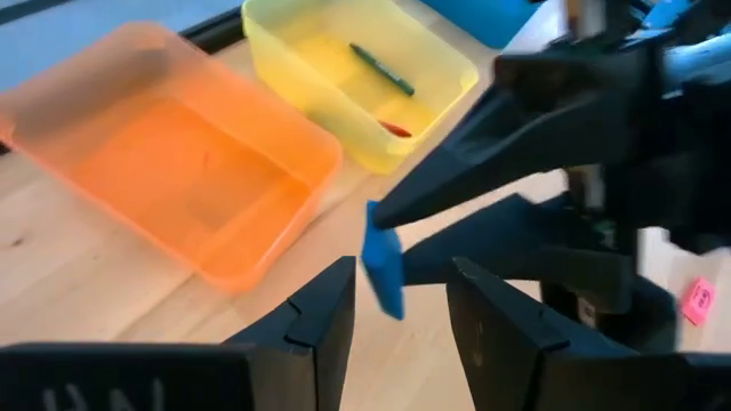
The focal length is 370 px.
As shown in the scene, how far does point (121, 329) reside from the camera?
24.3 centimetres

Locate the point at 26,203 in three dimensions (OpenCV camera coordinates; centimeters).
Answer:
(-24.5, -0.4, 26.2)

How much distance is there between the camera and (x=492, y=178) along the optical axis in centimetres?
12.5

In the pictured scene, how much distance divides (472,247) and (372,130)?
179 mm

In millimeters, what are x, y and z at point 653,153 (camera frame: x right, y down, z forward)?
(91, -18, 117)

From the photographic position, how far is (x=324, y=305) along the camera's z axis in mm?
73

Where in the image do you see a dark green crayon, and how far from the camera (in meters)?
(382, 70), 0.397 meters

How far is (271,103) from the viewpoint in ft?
0.889

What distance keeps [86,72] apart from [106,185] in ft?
0.277

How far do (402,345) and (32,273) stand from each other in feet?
0.858

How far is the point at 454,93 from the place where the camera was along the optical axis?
0.360 m

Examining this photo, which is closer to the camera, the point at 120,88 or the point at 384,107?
the point at 120,88

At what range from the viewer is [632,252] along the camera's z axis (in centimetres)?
13.7

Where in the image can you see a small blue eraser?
(384, 272)

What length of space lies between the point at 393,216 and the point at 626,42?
8.7 centimetres

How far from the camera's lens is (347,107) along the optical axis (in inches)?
11.81

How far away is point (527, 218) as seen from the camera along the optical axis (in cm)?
15.0

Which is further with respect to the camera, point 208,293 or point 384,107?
point 384,107

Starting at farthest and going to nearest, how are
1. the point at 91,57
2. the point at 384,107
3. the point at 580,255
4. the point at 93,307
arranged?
the point at 384,107, the point at 91,57, the point at 93,307, the point at 580,255
